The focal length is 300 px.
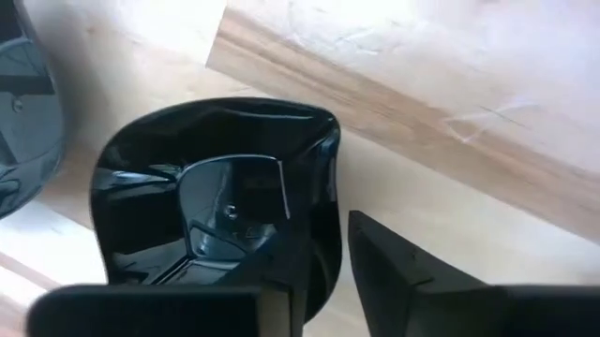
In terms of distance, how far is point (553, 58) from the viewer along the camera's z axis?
0.284 ft

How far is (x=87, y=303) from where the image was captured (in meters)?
0.034

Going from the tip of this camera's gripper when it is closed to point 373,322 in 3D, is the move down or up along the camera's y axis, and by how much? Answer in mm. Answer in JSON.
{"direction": "down", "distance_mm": 22}

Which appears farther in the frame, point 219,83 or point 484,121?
point 219,83

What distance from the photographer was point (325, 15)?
0.102 metres

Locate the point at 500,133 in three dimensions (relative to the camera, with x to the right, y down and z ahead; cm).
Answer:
(6.3, -1.2, 9.6)

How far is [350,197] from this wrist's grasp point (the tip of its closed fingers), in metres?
0.013

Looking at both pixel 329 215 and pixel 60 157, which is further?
pixel 60 157

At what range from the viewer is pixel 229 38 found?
0.376 ft

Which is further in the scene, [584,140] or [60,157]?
[60,157]

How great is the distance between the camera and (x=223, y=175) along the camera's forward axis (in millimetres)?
98

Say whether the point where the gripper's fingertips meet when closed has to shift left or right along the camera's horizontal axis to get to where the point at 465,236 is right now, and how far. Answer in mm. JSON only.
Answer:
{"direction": "right", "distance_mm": 48}

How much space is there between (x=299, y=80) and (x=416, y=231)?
0.230 ft

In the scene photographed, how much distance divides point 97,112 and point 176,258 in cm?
8.7

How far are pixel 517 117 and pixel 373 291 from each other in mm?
69

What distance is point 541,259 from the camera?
101mm

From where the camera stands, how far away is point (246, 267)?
0.213ft

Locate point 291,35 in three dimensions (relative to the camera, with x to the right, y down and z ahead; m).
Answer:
(-0.003, -0.048, 0.107)

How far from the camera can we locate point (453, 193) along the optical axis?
105 mm

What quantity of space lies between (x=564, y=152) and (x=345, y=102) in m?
0.069

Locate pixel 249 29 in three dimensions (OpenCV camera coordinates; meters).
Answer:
(-0.018, -0.051, 0.111)

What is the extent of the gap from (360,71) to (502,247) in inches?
3.06

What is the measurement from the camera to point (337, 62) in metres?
0.105

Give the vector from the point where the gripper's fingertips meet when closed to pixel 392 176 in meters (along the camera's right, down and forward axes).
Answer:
(0.023, -0.016, 0.000)

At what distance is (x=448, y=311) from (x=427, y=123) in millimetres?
69
